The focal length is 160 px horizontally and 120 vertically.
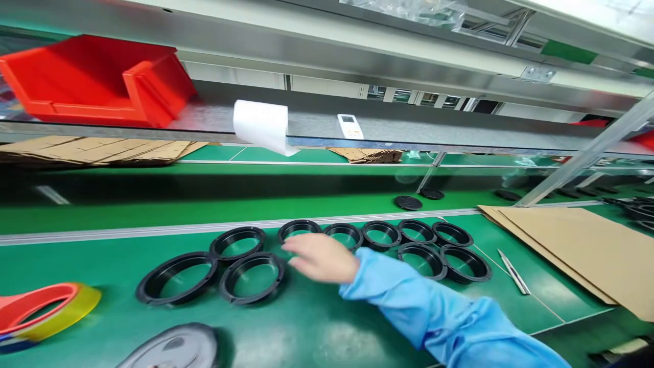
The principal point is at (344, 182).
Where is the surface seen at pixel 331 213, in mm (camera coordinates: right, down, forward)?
(-113, 354, 1410)

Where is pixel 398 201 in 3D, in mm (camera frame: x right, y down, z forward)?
(237, 114, 725)

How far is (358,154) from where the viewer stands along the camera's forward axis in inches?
49.56

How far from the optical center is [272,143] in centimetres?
34.2

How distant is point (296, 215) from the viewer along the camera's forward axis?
53.15 inches

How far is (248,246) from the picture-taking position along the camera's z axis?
0.466 m

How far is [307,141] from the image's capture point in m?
0.381

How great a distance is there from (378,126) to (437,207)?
0.561m

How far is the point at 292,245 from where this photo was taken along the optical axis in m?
0.313

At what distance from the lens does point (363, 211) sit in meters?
1.442

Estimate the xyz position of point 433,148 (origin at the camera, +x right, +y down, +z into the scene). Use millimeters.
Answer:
(254, -128, 470)

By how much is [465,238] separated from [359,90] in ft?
7.865

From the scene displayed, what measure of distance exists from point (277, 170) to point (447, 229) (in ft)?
3.470

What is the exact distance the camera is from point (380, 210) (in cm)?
146.7

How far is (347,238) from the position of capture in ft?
1.698
